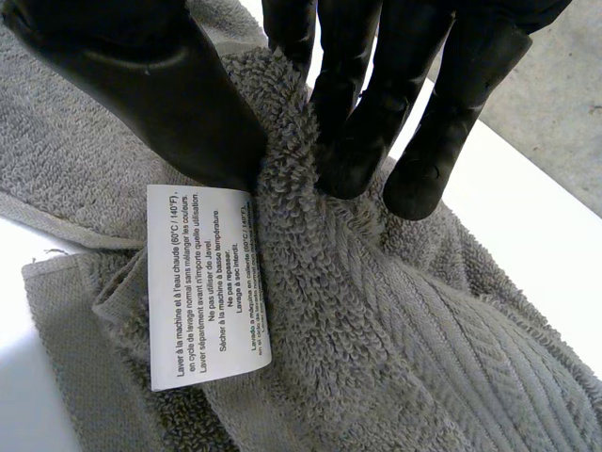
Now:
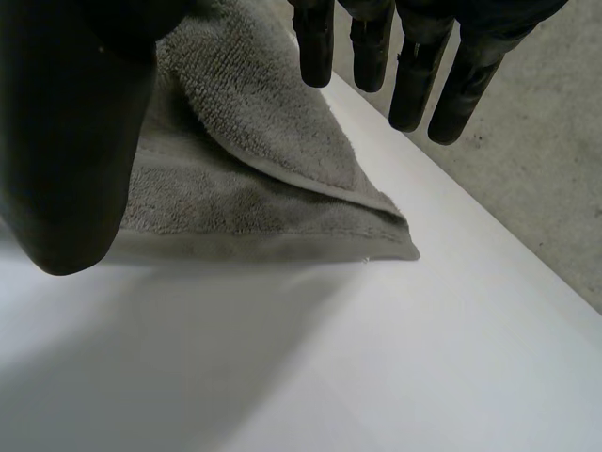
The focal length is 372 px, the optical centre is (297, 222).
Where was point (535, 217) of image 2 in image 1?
[529, 122]
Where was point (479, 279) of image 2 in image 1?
[467, 183]
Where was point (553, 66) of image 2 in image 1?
out of view
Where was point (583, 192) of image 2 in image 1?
[578, 88]
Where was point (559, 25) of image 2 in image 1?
out of view
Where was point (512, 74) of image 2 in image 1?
out of view
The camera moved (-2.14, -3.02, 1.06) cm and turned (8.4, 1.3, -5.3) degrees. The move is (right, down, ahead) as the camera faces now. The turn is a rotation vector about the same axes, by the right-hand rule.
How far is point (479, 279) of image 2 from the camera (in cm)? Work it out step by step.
In image 1: (467, 183)
Lens distortion: small
Without the rotation = (467, 183) rotated by (-8.4, -1.3, 5.3) degrees = (457, 253)
Shift in y = 253 - 279 = -26 px
Pixels from centre = 253 - 222 = 31 px
Depth = (focal length * move down - pixels from centre * move ahead) / shift = (372 * (-3.02) - 31 * 1.06) / (-26) = (-1123.44 - 32.86) / (-26) = -1156.3 / (-26) = 44.5 cm
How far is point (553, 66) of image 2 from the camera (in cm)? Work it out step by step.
In image 1: out of view, so can't triangulate
Estimated depth ~ 52.9 cm
